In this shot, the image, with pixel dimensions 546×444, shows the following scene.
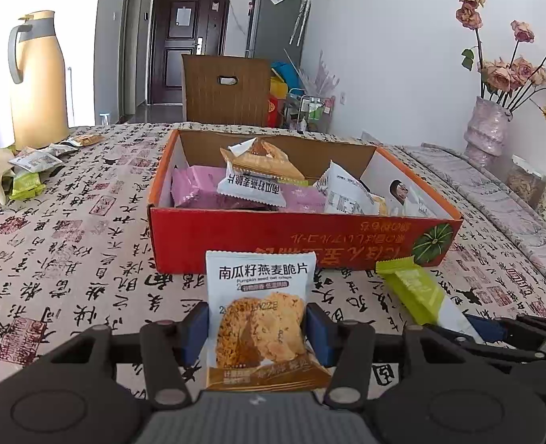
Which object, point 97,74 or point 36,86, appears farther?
point 97,74

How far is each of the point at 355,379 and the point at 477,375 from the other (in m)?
0.034

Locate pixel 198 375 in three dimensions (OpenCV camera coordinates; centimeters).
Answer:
(-5.0, 10.3, 17.7)

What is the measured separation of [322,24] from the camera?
2.189 meters

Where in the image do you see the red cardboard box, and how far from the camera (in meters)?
(304,241), 0.257 meters

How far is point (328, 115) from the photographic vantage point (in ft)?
6.910

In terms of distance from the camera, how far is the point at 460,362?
6.9cm

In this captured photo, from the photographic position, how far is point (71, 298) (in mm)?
206

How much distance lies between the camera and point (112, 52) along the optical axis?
2.423 metres

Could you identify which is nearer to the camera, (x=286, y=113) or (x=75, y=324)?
(x=75, y=324)

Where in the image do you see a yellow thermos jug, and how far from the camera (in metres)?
(39,81), 0.414 metres

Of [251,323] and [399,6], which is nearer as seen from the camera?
[251,323]

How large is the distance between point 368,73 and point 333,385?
1845mm

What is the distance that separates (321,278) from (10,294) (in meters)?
0.300

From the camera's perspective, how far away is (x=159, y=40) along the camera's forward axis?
12.216 ft

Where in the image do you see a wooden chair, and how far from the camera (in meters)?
[224,89], 1.146 meters

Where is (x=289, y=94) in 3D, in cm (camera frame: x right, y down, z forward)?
(14.4, -103.0, 225.9)

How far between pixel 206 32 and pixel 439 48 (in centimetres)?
398.4

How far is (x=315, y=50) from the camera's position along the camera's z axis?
2.385 m

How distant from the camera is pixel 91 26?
71.21 inches
